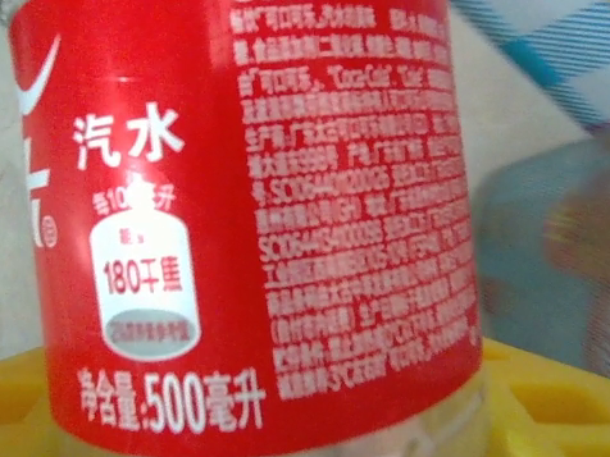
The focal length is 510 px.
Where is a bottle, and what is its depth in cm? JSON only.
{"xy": [227, 24], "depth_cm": 5.1}
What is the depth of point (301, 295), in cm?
4.9
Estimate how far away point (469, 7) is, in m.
0.549
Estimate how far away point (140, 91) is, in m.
0.051
